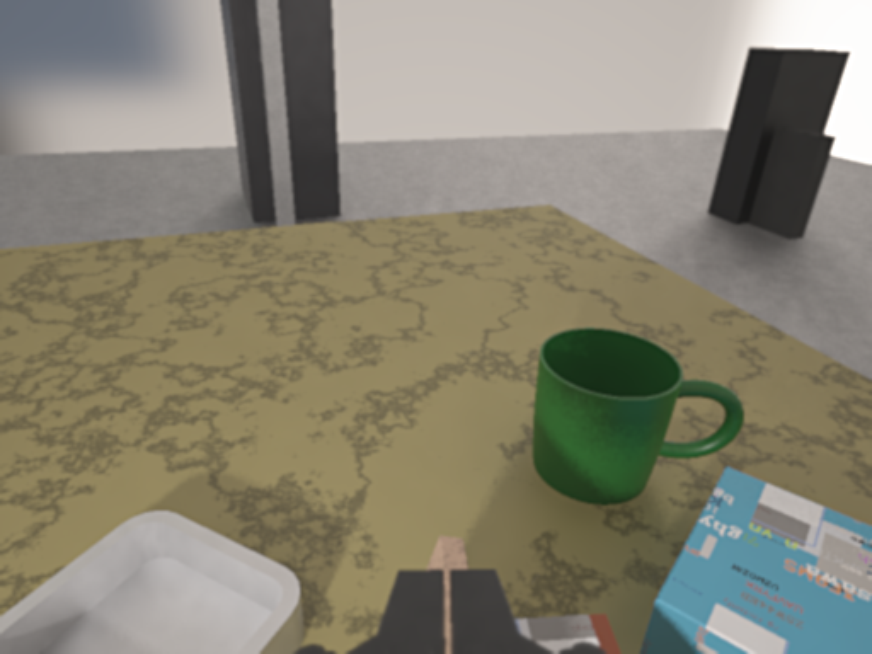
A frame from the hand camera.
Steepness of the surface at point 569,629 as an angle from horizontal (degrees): 0 deg
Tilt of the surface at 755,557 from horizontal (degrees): 0 deg
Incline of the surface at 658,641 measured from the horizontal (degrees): 90 deg
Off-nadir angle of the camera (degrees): 62 deg
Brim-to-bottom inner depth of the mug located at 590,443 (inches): 3 in
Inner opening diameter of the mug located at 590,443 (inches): 3 in
